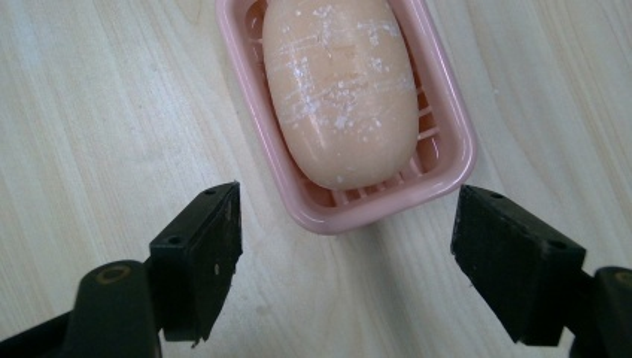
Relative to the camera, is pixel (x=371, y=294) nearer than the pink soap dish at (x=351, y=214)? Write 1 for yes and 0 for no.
0
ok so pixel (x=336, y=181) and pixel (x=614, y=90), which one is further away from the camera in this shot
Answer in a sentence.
It would be pixel (x=614, y=90).
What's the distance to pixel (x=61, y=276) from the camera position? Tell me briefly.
About 176 mm.
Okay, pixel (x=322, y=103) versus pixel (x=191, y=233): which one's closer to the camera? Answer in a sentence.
Pixel (x=191, y=233) is nearer the lens.
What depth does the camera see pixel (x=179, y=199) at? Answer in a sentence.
The camera is 172 mm from pixel (x=179, y=199).
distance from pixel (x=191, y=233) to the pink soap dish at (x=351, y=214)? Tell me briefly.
About 76 mm apart.
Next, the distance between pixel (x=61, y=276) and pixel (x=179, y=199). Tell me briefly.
About 79 mm apart.
